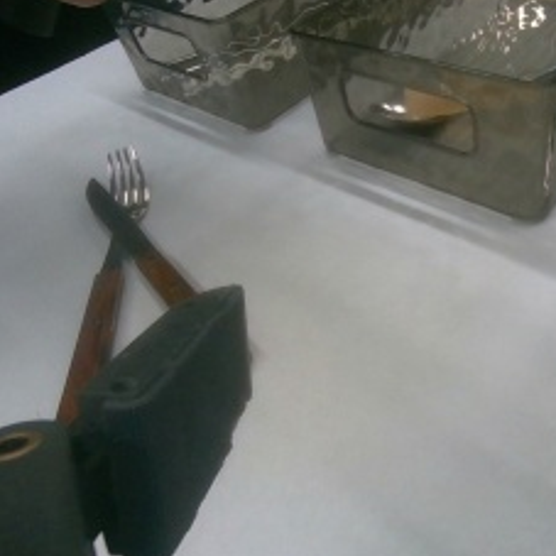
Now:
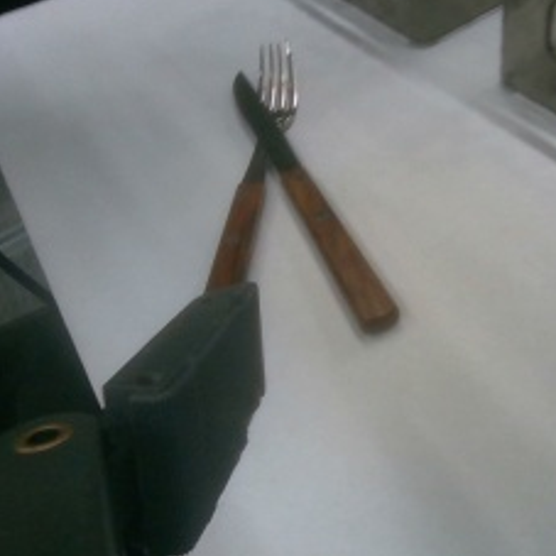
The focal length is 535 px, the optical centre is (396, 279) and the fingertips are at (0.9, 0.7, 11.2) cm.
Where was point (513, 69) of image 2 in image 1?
[333, 137]
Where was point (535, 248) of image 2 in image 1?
[365, 276]
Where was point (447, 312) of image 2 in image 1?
[294, 344]
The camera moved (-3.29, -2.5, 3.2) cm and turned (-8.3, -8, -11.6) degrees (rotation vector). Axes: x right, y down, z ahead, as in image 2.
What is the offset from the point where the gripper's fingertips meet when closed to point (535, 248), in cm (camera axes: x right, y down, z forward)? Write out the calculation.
Same point in image 1: (365, 276)
Lens distortion: small
Without the rotation = (365, 276) rotated by (8.3, 8, 11.6) degrees = (449, 200)
Disparity in x = 449 - 535 = -86 px
Pixels from centre = 449 - 396 = 53 px
Depth = (focal length * move right - pixels from centre * move ahead) / disparity = (535 * (-3.29) - 53 * 3.2) / (-86) = (-1760.15 - 169.6) / (-86) = -1929.75 / (-86) = 22.4 cm
Right of the camera = (x - centre x) * depth / focal length = (535 - 396) * 22.4 / 535 = 5.8 cm
Down from the camera = (y - centre y) * depth / focal length = (248 - 279) * 22.4 / 535 = -1.3 cm
Offset = (right, down, depth) - fingertips = (5.8, -1.3, 22.4) - (0.9, 0.7, 11.2) = (4.9, -2.0, 11.2) cm
Is that point where the fingertips would close? no
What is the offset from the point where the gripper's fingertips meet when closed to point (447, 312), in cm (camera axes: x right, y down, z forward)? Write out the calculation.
Same point in image 1: (294, 344)
Lens distortion: small
Without the rotation = (294, 344) rotated by (8.3, 8, 11.6) degrees = (367, 252)
Disparity in x = 367 - 447 = -80 px
Pixels from centre = 367 - 396 = -29 px
Depth = (focal length * move right - pixels from centre * move ahead) / disparity = (535 * (-3.29) - (-29) * 3.2) / (-80) = (-1760.15 - (-92.8)) / (-80) = -1667.35 / (-80) = 20.8 cm
Right of the camera = (x - centre x) * depth / focal length = (447 - 396) * 20.8 / 535 = 2.0 cm
Down from the camera = (y - centre y) * depth / focal length = (312 - 279) * 20.8 / 535 = 1.3 cm
Offset = (right, down, depth) - fingertips = (2.0, 1.3, 20.8) - (0.9, 0.7, 11.2) = (1.1, 0.6, 9.6) cm
Is that point where the fingertips would close? no
